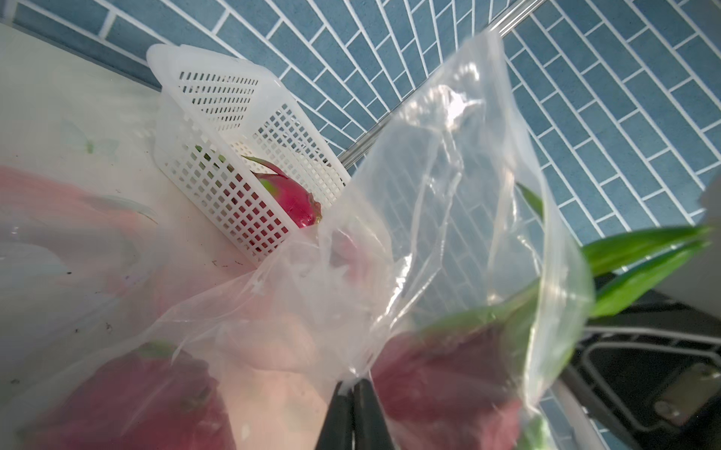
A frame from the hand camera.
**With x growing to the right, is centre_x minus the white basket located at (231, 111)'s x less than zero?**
No

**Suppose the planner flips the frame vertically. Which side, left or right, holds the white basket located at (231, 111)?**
Left

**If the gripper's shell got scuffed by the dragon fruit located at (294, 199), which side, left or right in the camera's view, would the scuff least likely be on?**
Right

